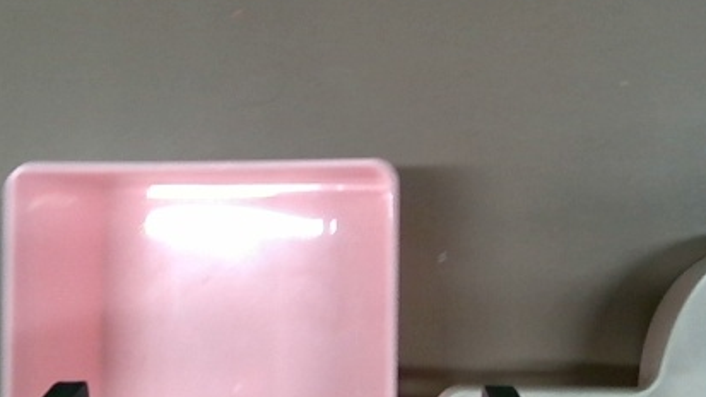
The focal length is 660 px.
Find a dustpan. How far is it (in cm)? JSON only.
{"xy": [216, 298], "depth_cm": 48.6}
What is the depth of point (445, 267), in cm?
46.0
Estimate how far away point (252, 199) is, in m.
0.49
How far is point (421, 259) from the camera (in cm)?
46.3
